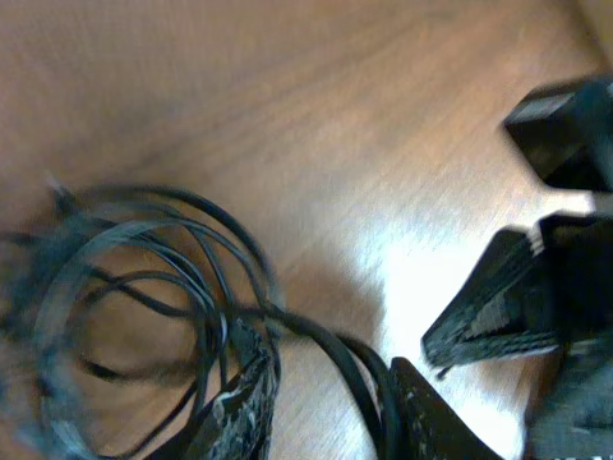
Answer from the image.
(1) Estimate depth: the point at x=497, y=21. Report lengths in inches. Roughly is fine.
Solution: 21in.
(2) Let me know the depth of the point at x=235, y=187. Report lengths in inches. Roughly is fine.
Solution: 10in.
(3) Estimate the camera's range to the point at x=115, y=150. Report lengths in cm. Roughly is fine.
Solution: 24cm.
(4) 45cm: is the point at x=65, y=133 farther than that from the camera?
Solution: No.
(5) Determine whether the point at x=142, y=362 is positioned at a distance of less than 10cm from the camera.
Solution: No.
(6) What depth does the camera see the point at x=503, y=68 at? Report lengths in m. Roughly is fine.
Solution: 0.50m.
